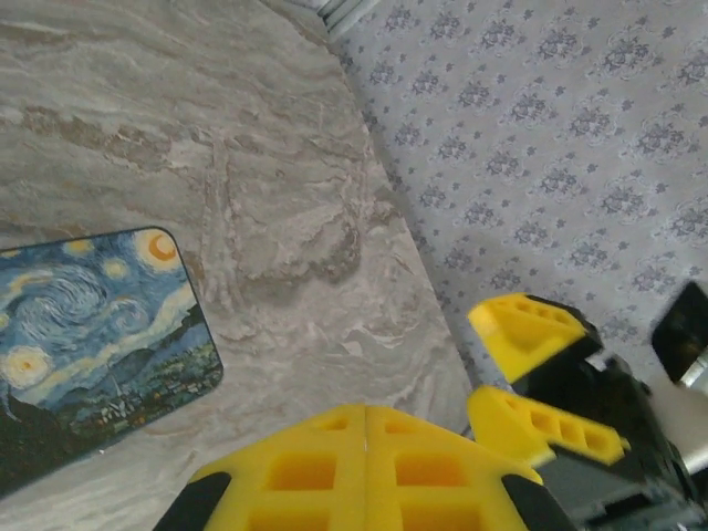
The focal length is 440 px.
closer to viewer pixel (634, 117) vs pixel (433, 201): Pixel (634, 117)
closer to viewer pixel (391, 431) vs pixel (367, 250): Pixel (391, 431)
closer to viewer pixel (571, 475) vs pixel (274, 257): Pixel (571, 475)
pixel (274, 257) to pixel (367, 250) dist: 16.9 cm
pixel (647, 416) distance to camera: 18.6 cm
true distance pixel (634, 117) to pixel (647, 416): 46.3 cm
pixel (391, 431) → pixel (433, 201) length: 63.9 cm
